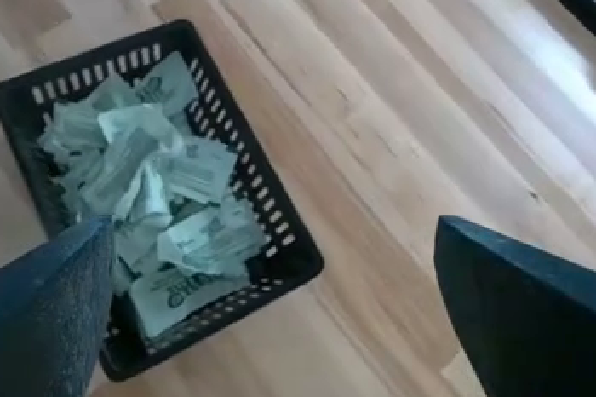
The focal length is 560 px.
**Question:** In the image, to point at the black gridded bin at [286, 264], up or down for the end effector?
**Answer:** down

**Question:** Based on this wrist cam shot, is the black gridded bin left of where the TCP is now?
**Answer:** nope

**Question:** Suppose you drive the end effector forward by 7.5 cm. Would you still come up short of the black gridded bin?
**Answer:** yep

